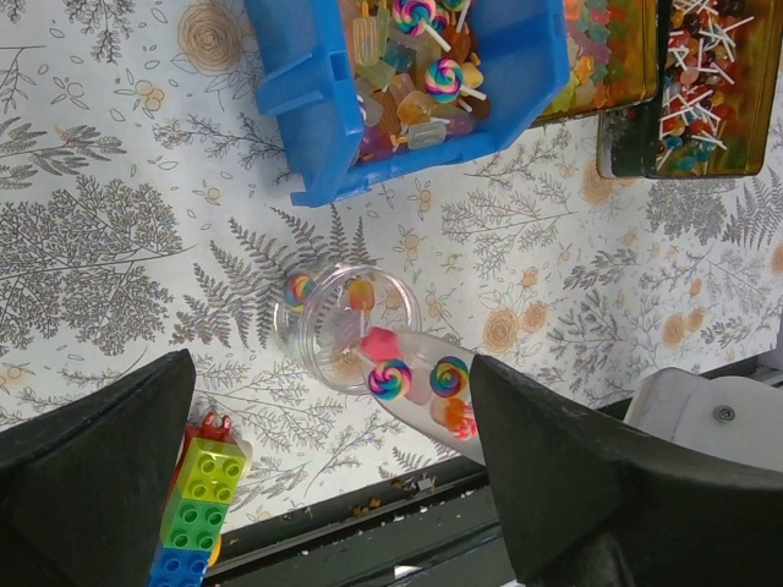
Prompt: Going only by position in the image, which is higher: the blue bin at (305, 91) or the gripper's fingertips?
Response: the blue bin at (305, 91)

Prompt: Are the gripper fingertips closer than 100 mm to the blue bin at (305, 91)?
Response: no

